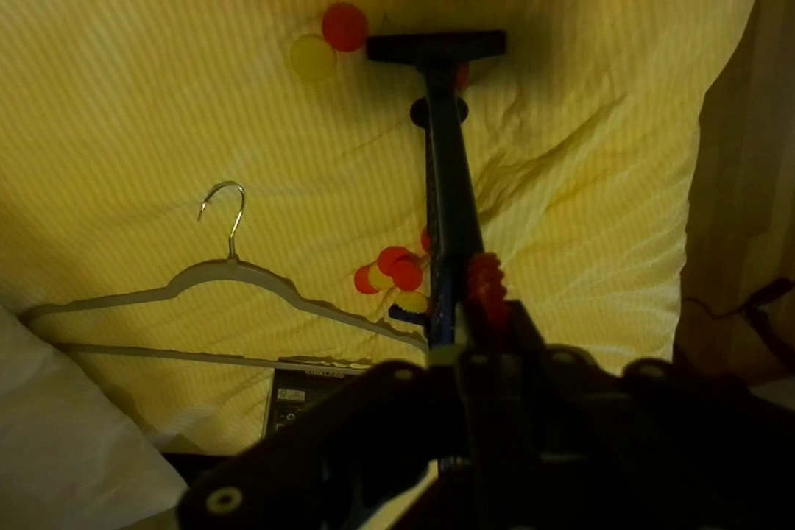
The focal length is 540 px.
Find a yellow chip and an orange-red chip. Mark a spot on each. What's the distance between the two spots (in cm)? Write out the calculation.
Yellow chip: at (310, 52), depth ≈ 38.3 cm
Orange-red chip: at (343, 32), depth ≈ 37.6 cm
Difference across the image ≈ 2.7 cm
Depth difference = 38.3 − 37.6 = 0.7 cm
Distance = √(difference across the image² + depth difference²) = √(2.7² + 0.7²) = 2.8 cm
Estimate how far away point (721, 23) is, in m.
0.41
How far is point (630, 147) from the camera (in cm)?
44.1
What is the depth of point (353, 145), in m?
0.43
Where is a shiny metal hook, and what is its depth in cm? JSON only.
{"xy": [228, 182], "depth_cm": 44.1}
